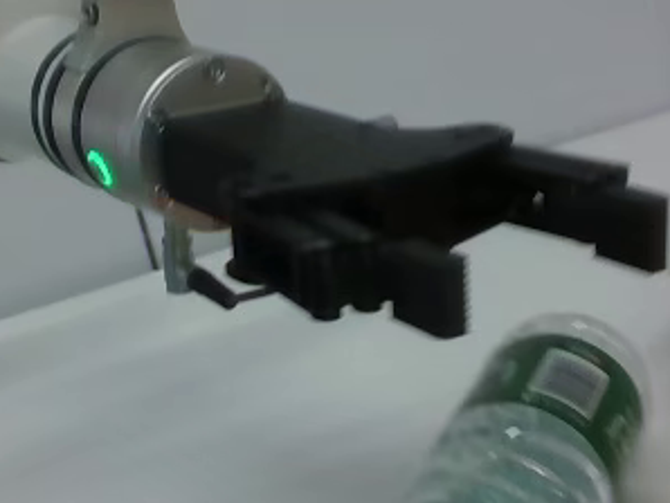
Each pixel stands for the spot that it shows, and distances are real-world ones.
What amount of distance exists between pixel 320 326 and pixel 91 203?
241 millimetres

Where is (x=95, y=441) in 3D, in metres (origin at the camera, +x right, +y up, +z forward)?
(-0.114, -0.090, 0.642)

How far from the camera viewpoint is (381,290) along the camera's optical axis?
13.17 inches

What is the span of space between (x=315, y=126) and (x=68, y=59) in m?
0.106

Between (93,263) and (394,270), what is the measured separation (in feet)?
1.965

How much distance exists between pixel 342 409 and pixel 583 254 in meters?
0.190

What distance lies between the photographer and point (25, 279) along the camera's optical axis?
0.892 m

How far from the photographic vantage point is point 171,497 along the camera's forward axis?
56.6 centimetres

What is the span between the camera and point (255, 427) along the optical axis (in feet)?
2.013

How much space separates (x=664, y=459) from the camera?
504 millimetres

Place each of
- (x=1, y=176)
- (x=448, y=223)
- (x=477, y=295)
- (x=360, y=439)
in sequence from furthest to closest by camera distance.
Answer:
(x=1, y=176), (x=477, y=295), (x=360, y=439), (x=448, y=223)

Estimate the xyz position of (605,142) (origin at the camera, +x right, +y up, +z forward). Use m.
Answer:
(0.184, 0.075, 0.942)

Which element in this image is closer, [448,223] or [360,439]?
[448,223]

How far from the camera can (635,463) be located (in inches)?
19.92

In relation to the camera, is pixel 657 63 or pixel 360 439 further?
pixel 657 63

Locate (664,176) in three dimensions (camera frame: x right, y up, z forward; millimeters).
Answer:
(198, 46, 837)

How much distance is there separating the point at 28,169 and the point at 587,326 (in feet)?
1.599

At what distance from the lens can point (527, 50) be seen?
0.944m

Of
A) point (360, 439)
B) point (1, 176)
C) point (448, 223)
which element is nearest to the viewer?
point (448, 223)

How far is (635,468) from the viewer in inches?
19.76

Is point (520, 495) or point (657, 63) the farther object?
point (657, 63)

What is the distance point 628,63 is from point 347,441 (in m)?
0.485

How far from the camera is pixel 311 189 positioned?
13.71 inches
